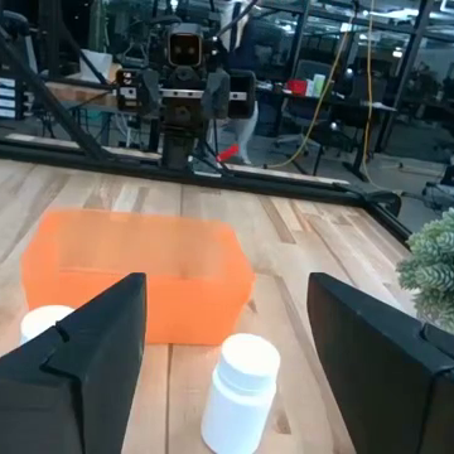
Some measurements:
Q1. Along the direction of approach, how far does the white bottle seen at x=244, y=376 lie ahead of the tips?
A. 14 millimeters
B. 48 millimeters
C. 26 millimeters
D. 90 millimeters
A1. D. 90 millimeters

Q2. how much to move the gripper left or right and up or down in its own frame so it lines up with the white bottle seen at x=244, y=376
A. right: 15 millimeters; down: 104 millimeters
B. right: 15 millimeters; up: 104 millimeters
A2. A. right: 15 millimeters; down: 104 millimeters

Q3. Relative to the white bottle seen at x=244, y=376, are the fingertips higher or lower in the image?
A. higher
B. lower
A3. A. higher

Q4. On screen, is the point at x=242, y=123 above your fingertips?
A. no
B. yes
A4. B. yes

